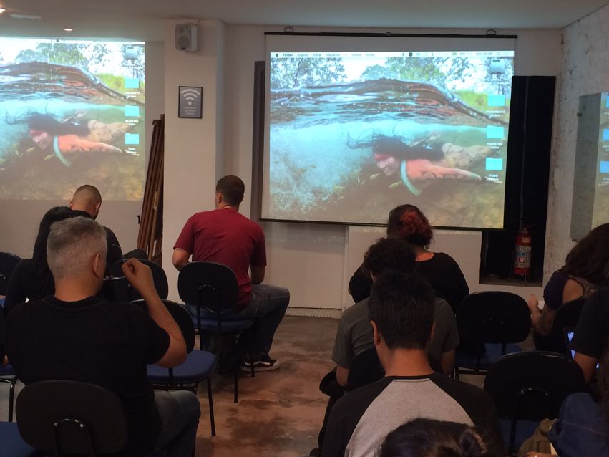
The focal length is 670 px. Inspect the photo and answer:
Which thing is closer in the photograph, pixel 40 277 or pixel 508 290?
pixel 40 277

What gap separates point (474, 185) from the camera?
20.3 feet

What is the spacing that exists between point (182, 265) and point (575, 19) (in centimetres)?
384

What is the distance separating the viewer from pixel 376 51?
619 centimetres

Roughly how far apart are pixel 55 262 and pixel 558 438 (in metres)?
1.60

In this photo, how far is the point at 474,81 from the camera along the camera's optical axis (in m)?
6.10

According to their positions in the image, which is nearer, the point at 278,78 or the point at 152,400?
the point at 152,400

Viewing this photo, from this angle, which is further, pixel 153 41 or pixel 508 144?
pixel 153 41

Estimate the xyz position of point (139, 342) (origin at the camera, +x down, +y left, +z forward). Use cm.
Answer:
(37, 53, 214)

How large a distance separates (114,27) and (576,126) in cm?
437

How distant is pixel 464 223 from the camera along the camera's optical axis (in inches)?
245

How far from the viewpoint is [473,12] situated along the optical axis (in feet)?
17.5

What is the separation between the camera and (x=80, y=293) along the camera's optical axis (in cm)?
218

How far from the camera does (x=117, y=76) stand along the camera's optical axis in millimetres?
7463

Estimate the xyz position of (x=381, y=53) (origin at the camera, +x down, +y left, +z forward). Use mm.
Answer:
(-1633, -714, 6198)

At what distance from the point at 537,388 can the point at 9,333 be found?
6.13 ft

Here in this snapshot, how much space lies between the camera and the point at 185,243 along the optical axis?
4.37 meters

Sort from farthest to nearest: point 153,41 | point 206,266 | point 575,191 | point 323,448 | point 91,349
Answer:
1. point 153,41
2. point 575,191
3. point 206,266
4. point 91,349
5. point 323,448

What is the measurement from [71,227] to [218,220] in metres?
2.09

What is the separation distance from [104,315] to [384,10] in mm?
3965

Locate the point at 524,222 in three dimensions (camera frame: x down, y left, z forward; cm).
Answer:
(-6, -204, 625)

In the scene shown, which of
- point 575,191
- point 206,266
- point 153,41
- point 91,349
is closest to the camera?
point 91,349

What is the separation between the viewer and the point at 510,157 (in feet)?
20.2
